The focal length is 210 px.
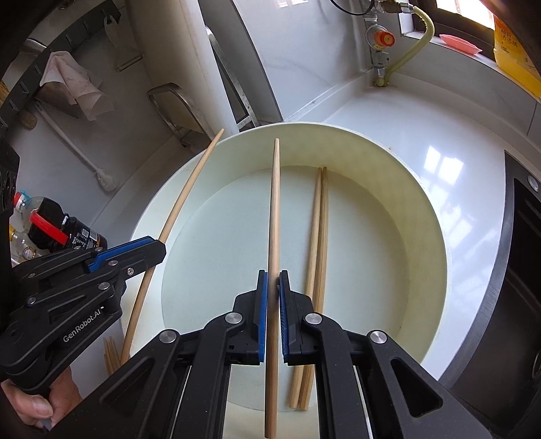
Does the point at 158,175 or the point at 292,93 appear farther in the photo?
the point at 158,175

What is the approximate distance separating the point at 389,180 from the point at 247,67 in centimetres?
22.5

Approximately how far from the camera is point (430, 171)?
0.679ft

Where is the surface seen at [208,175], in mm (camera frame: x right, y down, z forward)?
(-79, -68, 245)

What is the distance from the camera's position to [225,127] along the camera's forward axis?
22.5cm

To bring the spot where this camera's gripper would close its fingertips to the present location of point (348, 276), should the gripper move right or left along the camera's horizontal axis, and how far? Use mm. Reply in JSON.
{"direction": "right", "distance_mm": 63}

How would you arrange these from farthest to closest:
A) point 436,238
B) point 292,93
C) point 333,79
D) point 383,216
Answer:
point 333,79, point 292,93, point 383,216, point 436,238

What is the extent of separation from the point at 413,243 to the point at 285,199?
5.42 inches

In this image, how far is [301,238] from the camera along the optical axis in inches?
7.67

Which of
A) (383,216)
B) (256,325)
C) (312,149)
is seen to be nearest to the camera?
(256,325)

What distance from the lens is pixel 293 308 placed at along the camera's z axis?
0.290ft

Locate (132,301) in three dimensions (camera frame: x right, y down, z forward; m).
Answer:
(-0.142, 0.072, 0.169)

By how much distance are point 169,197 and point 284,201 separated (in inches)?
5.39

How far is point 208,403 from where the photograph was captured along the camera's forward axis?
3.9 centimetres

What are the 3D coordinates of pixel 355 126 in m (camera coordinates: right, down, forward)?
(0.136, -0.167, 0.286)

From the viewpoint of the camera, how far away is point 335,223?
19.1 centimetres

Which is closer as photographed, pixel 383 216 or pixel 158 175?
pixel 383 216

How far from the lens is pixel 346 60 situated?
0.914 feet

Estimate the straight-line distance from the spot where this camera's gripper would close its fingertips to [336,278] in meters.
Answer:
0.07

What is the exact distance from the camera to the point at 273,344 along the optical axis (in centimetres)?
9.8

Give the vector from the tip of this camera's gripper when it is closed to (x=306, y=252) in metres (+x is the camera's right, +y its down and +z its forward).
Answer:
(0.030, -0.017, 0.058)

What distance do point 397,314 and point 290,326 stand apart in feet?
0.37

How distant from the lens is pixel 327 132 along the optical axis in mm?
185

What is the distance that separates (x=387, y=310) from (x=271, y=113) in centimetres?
28.9

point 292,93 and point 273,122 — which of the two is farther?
point 273,122

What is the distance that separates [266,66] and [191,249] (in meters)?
0.25

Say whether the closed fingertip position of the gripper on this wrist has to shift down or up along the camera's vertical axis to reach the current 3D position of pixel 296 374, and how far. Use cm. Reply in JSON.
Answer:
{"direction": "down", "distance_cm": 7.6}
